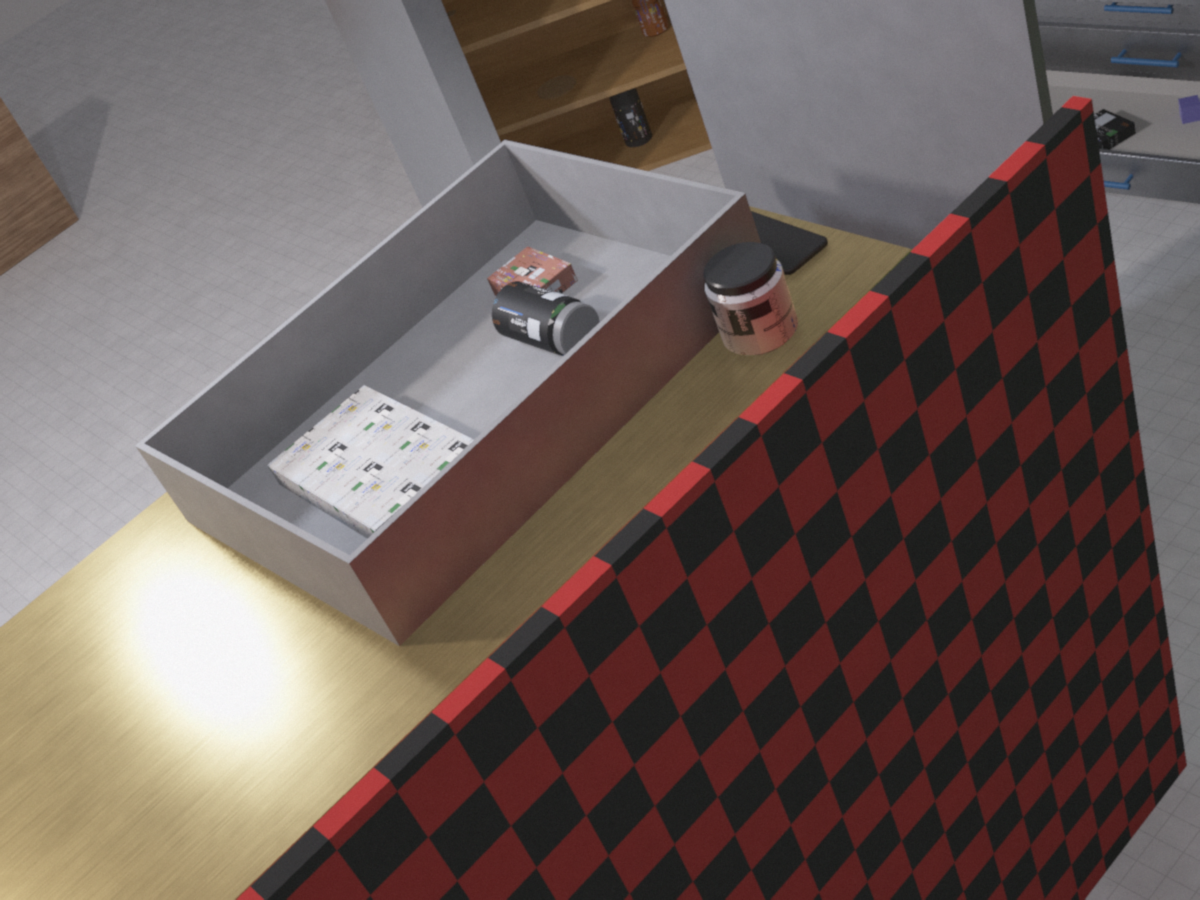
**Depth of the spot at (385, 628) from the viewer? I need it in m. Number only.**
1.54

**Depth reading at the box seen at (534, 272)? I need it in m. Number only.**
1.91

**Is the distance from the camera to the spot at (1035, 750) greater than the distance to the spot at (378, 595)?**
yes

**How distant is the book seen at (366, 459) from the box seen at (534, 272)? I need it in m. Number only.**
0.33

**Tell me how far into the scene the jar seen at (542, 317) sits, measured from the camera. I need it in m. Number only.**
1.77

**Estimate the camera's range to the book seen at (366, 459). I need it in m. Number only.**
1.73

